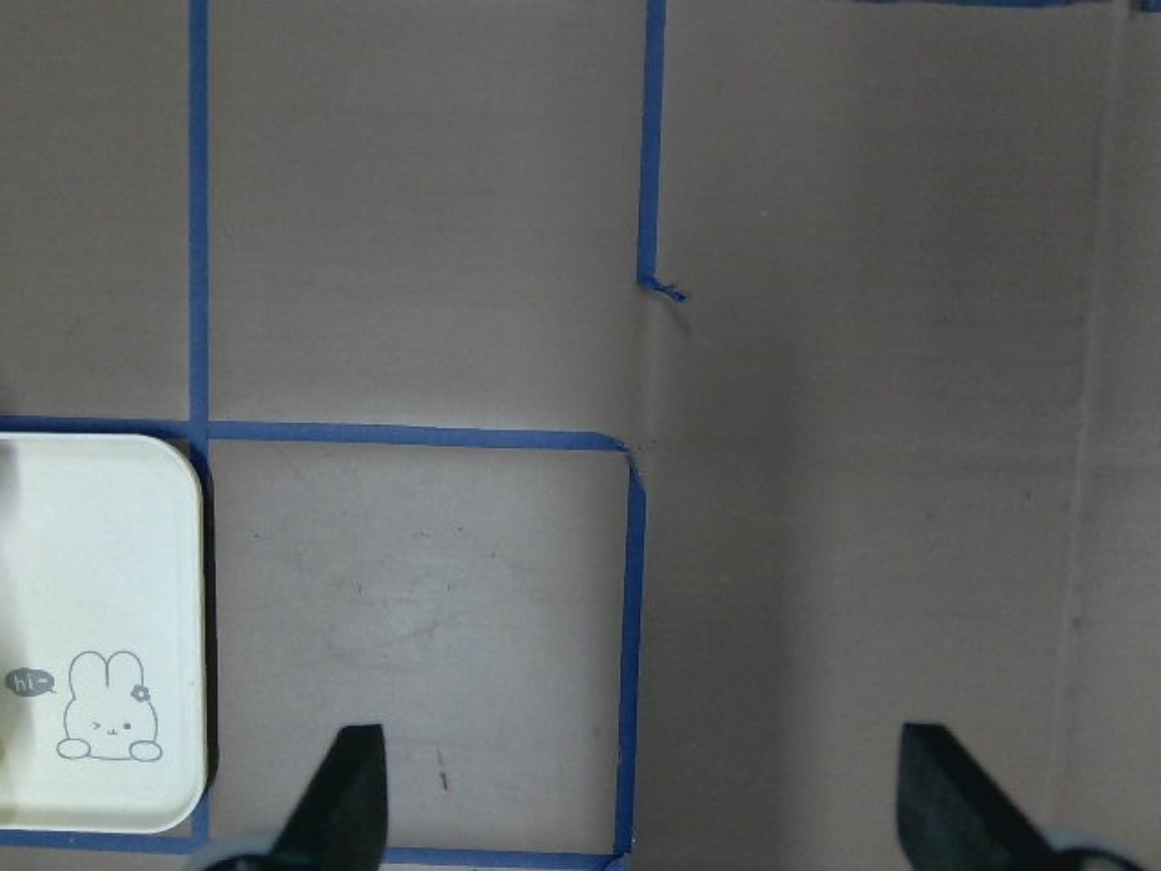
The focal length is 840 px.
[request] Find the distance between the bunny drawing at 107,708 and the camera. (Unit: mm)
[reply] 472 mm
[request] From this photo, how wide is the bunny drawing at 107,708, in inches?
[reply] 1.9 in
